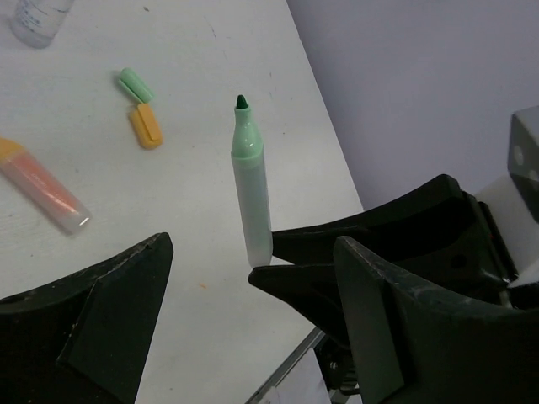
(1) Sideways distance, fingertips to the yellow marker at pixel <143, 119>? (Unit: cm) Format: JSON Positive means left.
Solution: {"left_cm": 12.1}
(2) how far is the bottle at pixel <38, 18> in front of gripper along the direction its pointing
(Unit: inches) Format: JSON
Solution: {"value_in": 8.1}
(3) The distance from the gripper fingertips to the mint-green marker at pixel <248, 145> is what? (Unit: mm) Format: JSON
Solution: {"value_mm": 44}
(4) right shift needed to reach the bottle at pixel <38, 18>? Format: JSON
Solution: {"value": false}
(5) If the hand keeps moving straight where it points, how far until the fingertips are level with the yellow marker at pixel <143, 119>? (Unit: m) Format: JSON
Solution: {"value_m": 0.205}
